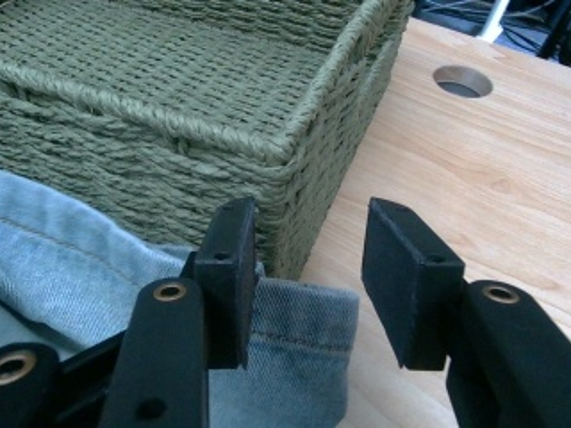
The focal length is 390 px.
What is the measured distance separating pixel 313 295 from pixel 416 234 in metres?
0.029

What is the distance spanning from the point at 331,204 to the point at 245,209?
0.489 feet

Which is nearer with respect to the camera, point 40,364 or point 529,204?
point 40,364

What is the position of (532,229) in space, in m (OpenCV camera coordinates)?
(0.148, 0.009, 0.237)

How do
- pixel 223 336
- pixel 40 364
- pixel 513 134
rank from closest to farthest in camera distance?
pixel 40 364, pixel 223 336, pixel 513 134

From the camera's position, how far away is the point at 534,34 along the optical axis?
1684 millimetres

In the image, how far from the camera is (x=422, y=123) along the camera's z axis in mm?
292

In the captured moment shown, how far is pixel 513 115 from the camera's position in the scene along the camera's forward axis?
308mm

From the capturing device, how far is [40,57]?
0.992 feet

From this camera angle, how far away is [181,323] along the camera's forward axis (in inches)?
2.41

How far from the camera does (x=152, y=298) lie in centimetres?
6.7

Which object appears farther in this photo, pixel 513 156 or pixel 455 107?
pixel 455 107

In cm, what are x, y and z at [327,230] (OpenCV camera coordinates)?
(2.4, 1.0, 22.7)

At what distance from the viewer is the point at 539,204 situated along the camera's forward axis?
0.818ft

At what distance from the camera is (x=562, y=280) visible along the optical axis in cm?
21.5

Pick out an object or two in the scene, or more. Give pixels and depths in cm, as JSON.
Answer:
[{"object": "tabletop", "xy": [463, 81], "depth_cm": 32.9}]

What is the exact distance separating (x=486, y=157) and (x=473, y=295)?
0.776ft

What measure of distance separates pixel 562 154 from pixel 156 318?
0.316 metres
